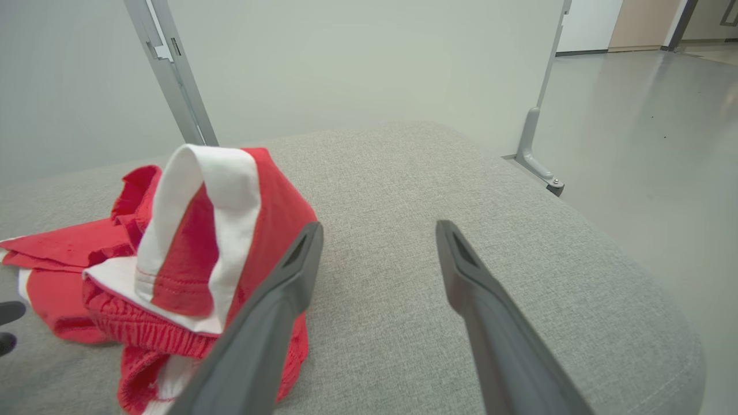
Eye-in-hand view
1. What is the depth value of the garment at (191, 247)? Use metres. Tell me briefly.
The distance from the camera to the garment at (191, 247) is 0.135 m.
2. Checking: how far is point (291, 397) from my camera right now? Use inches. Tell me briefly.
Relative to the camera, point (291, 397) sits at a depth of 6.4 in.
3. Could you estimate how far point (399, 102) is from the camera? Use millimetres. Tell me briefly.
Point (399, 102) is at a depth of 799 mm.
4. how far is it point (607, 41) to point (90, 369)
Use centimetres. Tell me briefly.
Measured in 3D, the distance from point (607, 41) to point (90, 369) is 434.1 cm.
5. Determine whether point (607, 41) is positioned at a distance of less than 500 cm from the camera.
Yes
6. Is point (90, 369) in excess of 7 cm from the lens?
Yes
